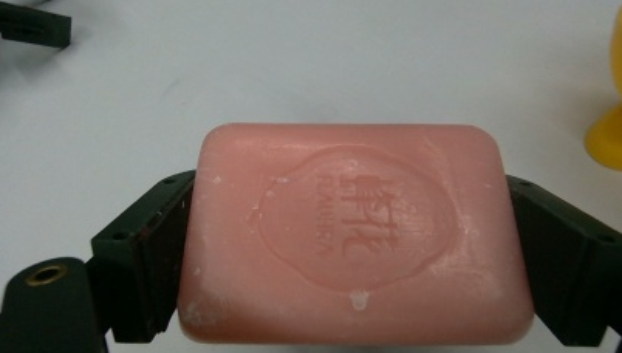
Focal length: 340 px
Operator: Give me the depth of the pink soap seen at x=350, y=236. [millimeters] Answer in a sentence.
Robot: It's 73 millimetres away.
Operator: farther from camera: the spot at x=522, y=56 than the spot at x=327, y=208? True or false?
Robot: true
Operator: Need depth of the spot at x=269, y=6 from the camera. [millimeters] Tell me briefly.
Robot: Depth: 247 millimetres.
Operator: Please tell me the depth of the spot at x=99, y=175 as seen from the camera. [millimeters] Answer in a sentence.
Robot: That's 195 millimetres.
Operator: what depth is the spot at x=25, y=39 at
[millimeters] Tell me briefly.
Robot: About 238 millimetres from the camera.
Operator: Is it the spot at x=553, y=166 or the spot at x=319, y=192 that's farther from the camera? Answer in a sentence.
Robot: The spot at x=553, y=166 is the more distant one.
